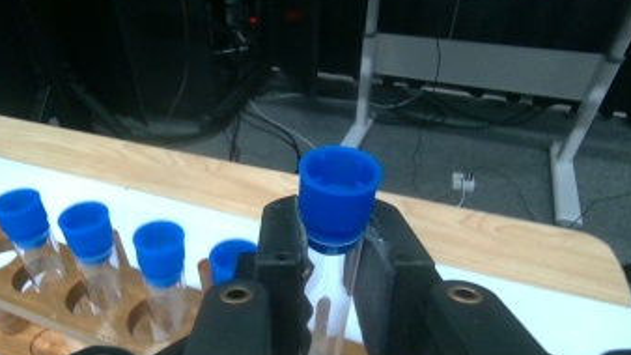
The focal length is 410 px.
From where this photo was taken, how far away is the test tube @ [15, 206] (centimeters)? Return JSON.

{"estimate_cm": 14.9}

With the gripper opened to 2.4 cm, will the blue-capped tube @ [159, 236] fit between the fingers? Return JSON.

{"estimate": true}

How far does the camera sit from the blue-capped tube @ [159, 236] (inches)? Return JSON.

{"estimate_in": 5.3}

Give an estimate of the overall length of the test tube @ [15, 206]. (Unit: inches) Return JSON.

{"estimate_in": 1.6}

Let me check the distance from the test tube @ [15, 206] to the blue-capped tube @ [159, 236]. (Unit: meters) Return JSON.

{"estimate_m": 0.061}

